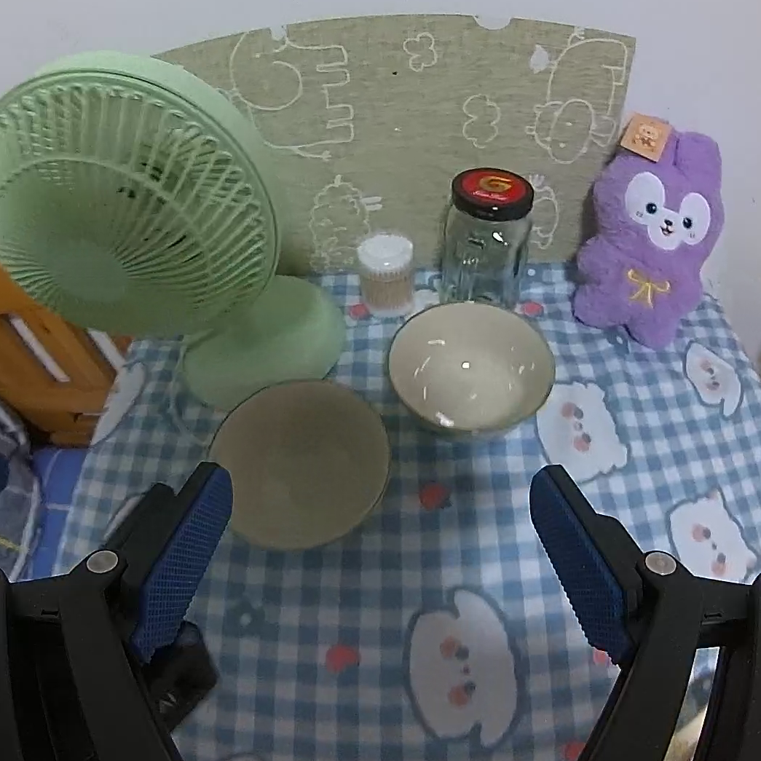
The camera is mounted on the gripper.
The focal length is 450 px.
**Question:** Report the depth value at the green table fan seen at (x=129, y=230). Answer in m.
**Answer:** 0.194 meters.

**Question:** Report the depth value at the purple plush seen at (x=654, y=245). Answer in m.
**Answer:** 0.351 meters.

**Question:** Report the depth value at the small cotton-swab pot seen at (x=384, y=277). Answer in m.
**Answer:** 0.418 meters.

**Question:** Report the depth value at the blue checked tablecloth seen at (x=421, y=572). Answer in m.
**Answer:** 0.296 meters.

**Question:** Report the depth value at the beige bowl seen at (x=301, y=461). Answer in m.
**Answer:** 0.316 meters.

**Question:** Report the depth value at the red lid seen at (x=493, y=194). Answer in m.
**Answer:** 0.352 meters.

